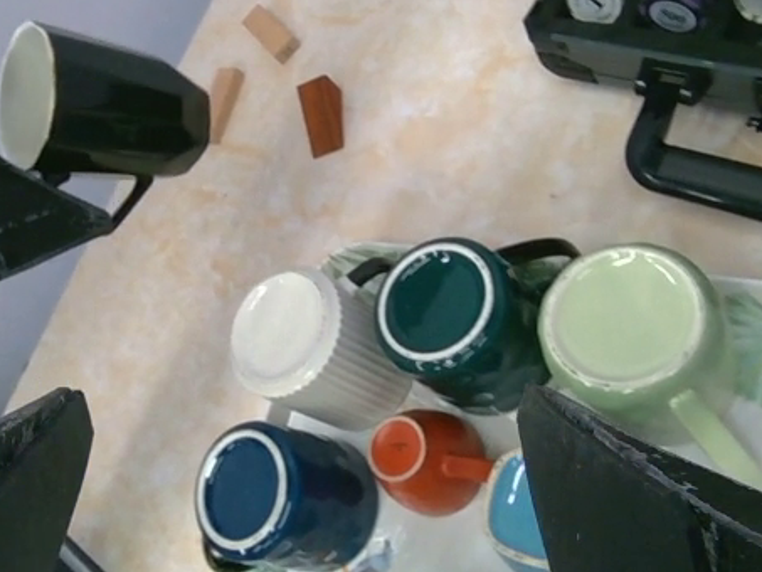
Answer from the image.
**In this photo, which edge of the small orange mug at (428, 448) faces toward the blue mug at (288, 498): right or left?
(A) right (B) left**
(B)

**Which direction, right or left in the image, do you nudge the blue mug at (288, 498) to move it nearer the small orange mug at (428, 448)?
(A) left (B) right**
(B)

